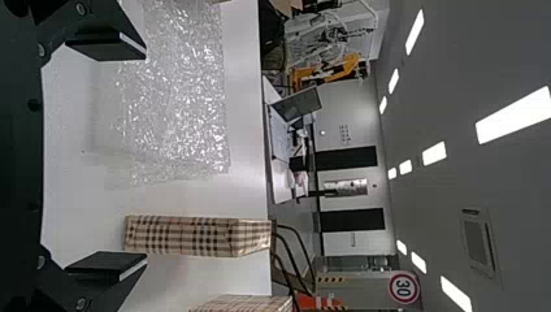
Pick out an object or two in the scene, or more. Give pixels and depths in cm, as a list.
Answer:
- plaid box (195, 235): 22.0 cm
- bubble wrap (182, 98): 32.4 cm

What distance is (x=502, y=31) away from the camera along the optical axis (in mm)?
2826

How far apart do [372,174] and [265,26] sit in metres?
9.22

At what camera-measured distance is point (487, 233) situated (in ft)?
11.24

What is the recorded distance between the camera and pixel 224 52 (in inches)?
21.38

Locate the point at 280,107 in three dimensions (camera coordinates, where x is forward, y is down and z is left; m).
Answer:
(1.366, -0.229, 0.000)

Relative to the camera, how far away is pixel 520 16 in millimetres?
2543

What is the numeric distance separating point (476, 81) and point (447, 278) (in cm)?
359.4

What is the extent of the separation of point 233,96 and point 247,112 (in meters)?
0.09

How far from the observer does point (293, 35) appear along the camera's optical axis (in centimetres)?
502.6

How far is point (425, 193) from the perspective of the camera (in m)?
5.95

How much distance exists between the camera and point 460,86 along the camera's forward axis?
3867 millimetres

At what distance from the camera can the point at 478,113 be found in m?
3.43

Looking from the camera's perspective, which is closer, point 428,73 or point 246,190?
point 246,190

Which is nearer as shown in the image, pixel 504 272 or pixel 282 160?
pixel 282 160

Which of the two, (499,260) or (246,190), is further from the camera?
(499,260)

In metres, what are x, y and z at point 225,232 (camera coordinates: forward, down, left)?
(0.217, 0.059, 0.042)

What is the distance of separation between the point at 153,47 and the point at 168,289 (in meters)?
0.25
